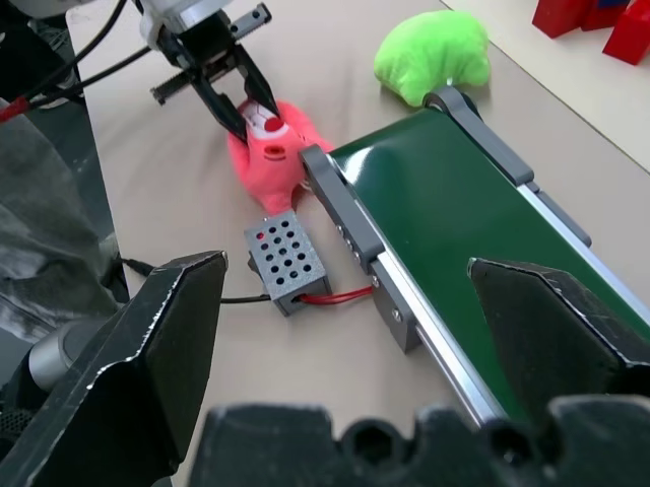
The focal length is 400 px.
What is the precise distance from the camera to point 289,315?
0.27 metres

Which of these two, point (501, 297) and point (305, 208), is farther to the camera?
point (305, 208)

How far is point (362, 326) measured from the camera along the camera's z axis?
0.865ft

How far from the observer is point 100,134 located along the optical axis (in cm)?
39.8

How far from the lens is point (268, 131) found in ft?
0.98

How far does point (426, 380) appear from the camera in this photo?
9.49 inches

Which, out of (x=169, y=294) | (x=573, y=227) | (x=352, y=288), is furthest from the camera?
(x=352, y=288)

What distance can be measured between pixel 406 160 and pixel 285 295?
0.373ft

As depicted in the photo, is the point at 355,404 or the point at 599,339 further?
the point at 355,404

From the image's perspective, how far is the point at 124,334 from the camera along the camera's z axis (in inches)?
2.40

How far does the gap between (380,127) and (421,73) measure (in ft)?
0.18

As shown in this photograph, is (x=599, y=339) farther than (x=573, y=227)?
No

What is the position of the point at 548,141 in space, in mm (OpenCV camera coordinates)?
(183, -79, 318)

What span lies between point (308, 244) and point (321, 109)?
0.16 metres

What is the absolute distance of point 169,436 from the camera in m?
0.07

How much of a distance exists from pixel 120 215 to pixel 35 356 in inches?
6.65

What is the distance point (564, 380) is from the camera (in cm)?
6.9

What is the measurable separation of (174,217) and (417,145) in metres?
0.20

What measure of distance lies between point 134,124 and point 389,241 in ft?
1.01

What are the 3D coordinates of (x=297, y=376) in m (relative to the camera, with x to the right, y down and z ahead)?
(-0.014, 0.086, 0.253)

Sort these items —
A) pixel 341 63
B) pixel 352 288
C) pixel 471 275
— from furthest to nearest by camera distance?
pixel 341 63
pixel 352 288
pixel 471 275

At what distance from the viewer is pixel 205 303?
3.35 inches

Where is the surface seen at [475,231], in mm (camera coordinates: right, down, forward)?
(85, -5, 219)
